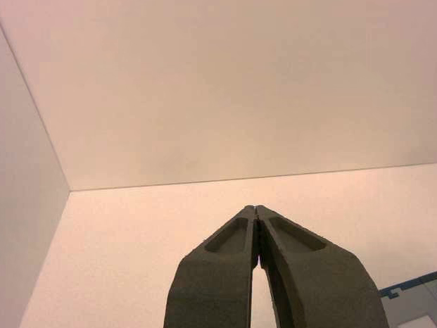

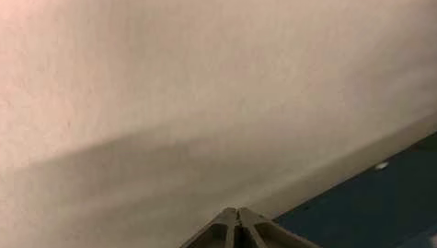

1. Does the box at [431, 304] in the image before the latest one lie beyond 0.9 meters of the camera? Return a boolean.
False
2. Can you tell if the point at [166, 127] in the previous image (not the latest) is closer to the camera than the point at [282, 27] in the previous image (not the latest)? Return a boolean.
False
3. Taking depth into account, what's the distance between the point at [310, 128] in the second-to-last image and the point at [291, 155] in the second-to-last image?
0.074 meters
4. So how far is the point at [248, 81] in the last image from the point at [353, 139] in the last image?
0.072 meters
